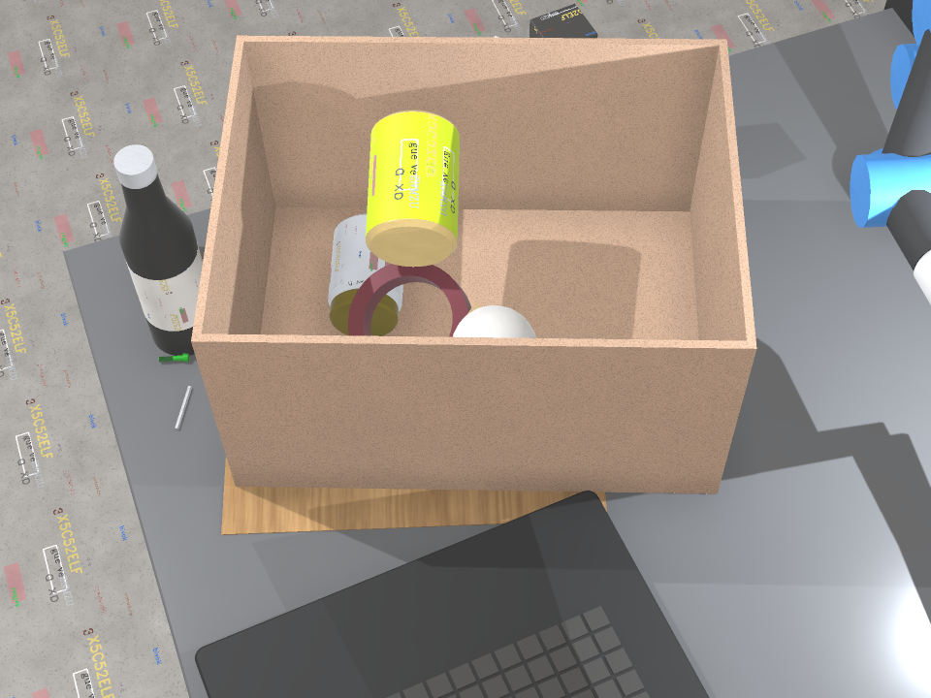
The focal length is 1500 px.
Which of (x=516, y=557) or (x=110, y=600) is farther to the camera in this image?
(x=110, y=600)

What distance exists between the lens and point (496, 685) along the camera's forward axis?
113.8 cm

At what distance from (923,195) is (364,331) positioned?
45.6cm

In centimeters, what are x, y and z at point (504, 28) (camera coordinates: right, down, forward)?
(6.9, -55.9, 261.5)

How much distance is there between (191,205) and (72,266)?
1049mm

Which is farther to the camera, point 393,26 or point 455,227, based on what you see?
point 393,26

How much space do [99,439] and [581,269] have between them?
3.458ft

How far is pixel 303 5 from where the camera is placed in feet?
8.706

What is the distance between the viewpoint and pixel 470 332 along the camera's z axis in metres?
1.132

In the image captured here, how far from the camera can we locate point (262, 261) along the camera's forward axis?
1.332m

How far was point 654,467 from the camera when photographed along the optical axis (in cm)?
120.4

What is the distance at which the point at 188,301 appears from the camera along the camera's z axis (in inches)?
49.68

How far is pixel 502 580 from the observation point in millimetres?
1186

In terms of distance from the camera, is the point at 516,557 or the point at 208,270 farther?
the point at 516,557

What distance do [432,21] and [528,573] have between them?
5.334ft

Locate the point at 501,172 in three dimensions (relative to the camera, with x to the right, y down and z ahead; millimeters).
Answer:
(33, -160, 1355)

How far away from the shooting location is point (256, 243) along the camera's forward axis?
4.264 feet
